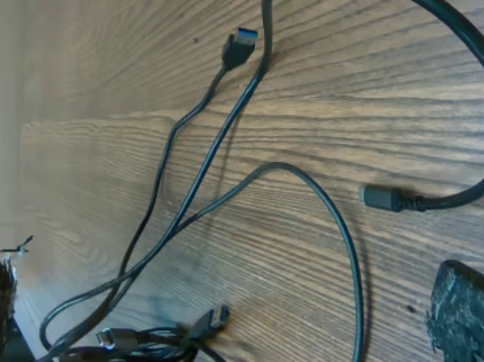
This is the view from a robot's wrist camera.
How far would the fingers have to move in a straight line to touch the small plug at (238, 47)? No need to be exact. Say it as you would aloud.

Eighteen centimetres

